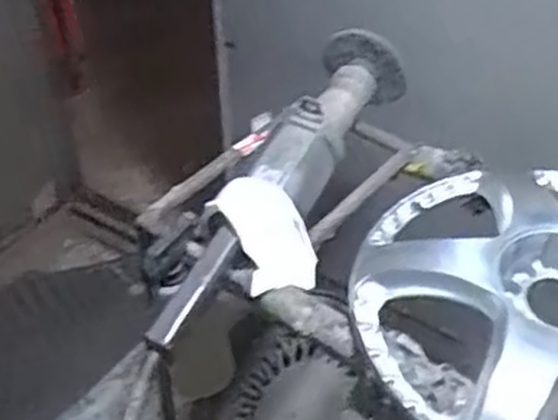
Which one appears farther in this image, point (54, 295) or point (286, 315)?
point (54, 295)

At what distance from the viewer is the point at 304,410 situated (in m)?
1.195

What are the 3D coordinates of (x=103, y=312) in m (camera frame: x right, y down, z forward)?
(-0.366, 0.211, 1.737)

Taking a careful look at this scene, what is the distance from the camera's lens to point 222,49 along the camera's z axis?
1390mm

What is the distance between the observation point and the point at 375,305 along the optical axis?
0.817 meters

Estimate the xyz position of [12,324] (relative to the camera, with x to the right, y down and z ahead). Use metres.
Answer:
(-0.550, 0.232, 1.730)

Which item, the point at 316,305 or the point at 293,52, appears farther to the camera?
the point at 293,52

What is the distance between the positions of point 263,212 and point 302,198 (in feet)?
0.228

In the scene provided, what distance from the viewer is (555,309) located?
0.848 metres

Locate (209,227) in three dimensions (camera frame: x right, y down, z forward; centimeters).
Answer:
(-7.6, 1.8, 90.6)

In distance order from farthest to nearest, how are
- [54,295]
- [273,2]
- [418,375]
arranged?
[54,295] → [273,2] → [418,375]

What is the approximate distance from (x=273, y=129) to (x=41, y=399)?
97.8 centimetres

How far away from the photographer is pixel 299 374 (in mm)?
1217

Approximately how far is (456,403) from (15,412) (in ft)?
3.872

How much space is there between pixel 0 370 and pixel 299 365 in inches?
29.99

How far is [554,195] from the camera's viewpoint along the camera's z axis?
3.141 feet

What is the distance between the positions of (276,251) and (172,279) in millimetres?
126

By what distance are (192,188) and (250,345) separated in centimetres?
39.8

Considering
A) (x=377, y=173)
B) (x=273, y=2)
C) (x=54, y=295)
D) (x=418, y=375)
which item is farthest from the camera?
(x=54, y=295)

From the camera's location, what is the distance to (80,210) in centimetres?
184.8

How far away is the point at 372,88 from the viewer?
3.541 ft

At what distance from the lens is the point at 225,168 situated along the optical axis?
1.021m
